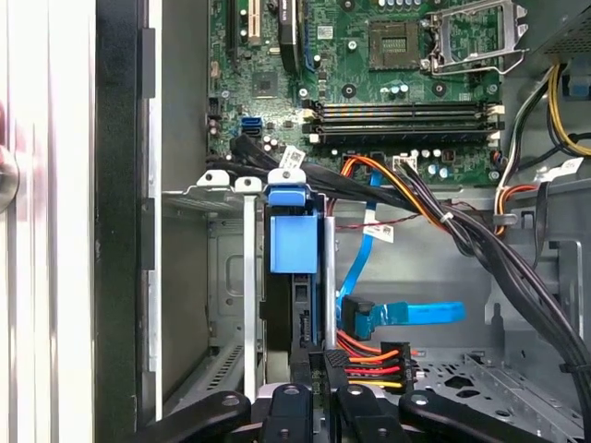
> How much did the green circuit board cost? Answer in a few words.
Can't tell from the photo.
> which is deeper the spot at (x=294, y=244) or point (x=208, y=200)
point (x=208, y=200)
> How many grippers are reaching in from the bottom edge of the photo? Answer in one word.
One
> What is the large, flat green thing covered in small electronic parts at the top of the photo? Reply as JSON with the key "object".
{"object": "motherboard"}
